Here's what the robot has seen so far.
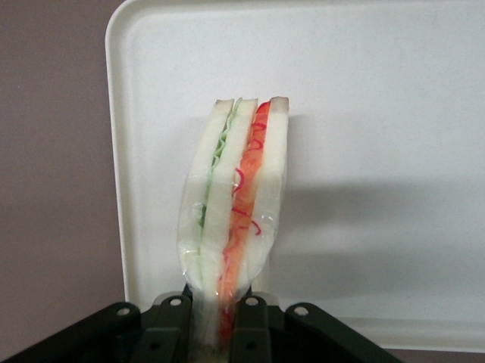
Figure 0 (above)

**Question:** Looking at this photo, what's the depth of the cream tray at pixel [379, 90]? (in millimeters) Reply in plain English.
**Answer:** 210 mm or so.

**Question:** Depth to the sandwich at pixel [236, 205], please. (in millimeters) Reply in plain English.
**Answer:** Roughly 135 mm.

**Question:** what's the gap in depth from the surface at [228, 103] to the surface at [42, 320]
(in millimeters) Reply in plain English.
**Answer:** 89 mm.

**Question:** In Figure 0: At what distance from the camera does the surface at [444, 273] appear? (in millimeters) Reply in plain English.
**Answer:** I'd say 226 mm.

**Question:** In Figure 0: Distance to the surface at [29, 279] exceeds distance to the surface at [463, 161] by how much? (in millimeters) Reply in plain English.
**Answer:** Around 47 mm, I think.

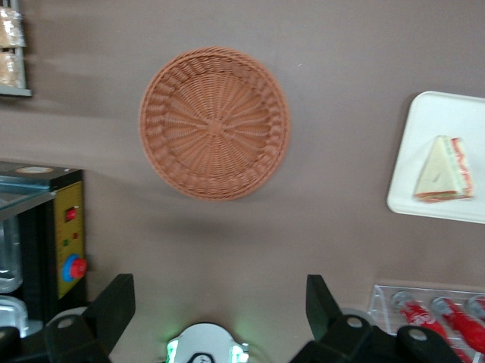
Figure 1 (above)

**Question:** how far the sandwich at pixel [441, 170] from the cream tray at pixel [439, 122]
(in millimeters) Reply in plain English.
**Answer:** I get 104 mm.

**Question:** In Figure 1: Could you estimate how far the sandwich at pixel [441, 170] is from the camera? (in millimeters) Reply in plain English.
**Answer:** It's 633 mm away.

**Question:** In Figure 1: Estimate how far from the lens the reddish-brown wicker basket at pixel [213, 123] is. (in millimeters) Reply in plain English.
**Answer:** About 605 mm from the camera.

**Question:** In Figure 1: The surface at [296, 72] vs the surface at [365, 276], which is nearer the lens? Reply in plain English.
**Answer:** The nearer one is the surface at [296, 72].

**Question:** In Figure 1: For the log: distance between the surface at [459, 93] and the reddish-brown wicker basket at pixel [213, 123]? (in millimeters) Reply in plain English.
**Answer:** Roughly 514 mm in a straight line.

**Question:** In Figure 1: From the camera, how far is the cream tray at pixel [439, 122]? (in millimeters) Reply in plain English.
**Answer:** About 619 mm from the camera.

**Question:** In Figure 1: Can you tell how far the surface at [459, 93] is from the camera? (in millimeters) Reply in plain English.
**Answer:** Close to 608 mm.

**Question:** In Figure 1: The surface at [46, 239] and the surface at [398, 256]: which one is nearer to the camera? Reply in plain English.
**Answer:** The surface at [46, 239] is the nearer one.

